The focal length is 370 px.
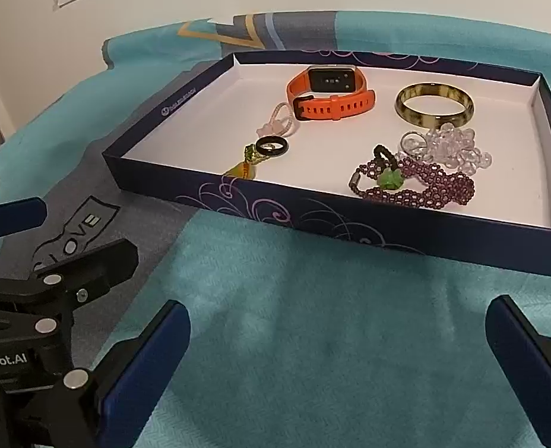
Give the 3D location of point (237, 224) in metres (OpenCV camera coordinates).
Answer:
(-0.022, 0.001, 0.209)

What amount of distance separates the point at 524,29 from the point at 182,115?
34.6cm

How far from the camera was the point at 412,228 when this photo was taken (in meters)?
0.155

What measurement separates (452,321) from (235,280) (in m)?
0.105

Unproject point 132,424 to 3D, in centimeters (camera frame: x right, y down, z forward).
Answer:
(-3.6, 4.7, 7.3)

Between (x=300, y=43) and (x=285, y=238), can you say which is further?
(x=300, y=43)

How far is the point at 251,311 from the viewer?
0.167 meters

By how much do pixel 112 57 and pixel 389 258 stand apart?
597 millimetres

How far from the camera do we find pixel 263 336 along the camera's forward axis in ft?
0.513

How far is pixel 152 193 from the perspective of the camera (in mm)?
240

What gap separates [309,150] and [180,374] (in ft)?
0.538

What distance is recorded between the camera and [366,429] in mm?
117

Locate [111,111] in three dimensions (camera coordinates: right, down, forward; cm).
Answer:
(-19.4, -12.4, 37.7)

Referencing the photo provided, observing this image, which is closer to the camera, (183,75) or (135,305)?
(135,305)

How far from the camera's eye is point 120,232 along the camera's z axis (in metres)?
0.226

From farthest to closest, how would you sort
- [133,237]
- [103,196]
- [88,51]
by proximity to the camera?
[88,51] > [103,196] > [133,237]

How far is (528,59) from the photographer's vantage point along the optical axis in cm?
27.3

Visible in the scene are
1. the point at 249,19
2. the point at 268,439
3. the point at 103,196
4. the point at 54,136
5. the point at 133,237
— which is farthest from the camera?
the point at 249,19

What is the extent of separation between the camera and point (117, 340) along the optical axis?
0.168 metres

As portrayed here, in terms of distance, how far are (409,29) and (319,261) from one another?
0.288m

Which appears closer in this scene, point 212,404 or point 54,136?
point 212,404

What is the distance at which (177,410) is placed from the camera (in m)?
0.138

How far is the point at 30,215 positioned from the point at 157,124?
0.130m
